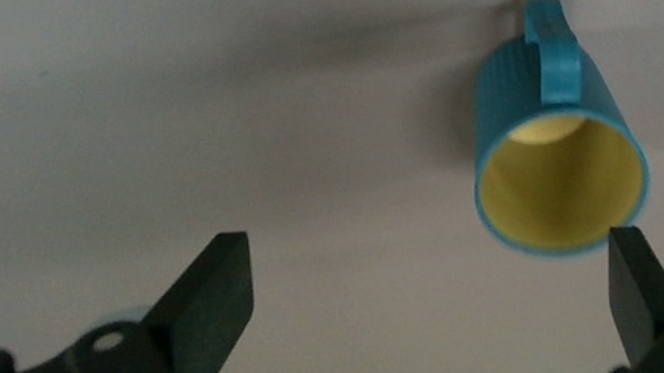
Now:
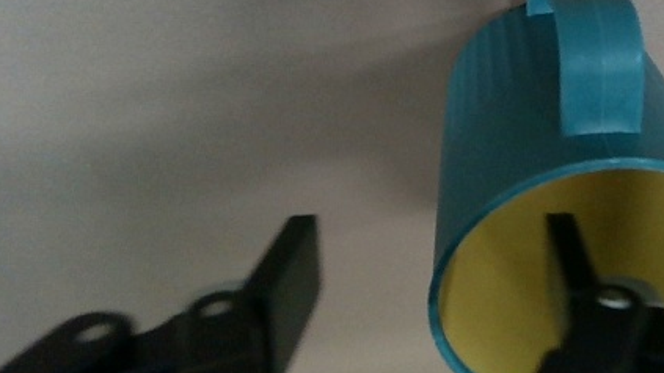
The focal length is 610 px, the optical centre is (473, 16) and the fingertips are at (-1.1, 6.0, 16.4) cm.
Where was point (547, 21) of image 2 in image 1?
[535, 45]
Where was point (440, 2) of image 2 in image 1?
[474, 32]
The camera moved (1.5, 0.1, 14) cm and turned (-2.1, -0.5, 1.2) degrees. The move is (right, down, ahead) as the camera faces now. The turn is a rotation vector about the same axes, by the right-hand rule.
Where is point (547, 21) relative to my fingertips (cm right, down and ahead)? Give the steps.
Same point in image 1: (535, 45)
Lens distortion: small
Without the rotation = (535, 45) rotated by (2.1, 0.5, -1.2) degrees = (541, 21)
Parallax in x = 541 - 547 = -6 px, too small to triangulate
Depth by eye ≈ 18.7 cm
Right of the camera = (x - centre x) × depth / focal length = (547 - 473) × 18.7 / 610 = 2.3 cm
Down from the camera = (y - centre y) × depth / focal length = (21 - 16) × 18.7 / 610 = 0.2 cm
Offset = (right, down, depth) - fingertips = (2.3, 0.2, 18.7) - (-1.1, 6.0, 16.4) = (3.4, -5.8, 2.3) cm
Between the fingers? no
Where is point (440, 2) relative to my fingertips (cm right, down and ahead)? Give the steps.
Same point in image 1: (474, 32)
Lens distortion: small
Without the rotation = (474, 32) rotated by (2.1, 0.5, -1.2) degrees = (479, 10)
Parallax in x = 479 - 440 = 39 px
Pixels from centre = 479 - 473 = 6 px
Depth = (focal length × move right - pixels from centre × move ahead) / parallax = (610 × 1.5 - 6 × 14) / 39 = (915 - 84) / 39 = 831 / 39 = 21.3 cm
Right of the camera = (x - centre x) × depth / focal length = (440 - 473) × 21.3 / 610 = -1.2 cm
Down from the camera = (y - centre y) × depth / focal length = (2 - 16) × 21.3 / 610 = -0.5 cm
Offset = (right, down, depth) - fingertips = (-1.2, -0.5, 21.3) - (-1.1, 6.0, 16.4) = (-0.1, -6.5, 4.9) cm
Between the fingers? no
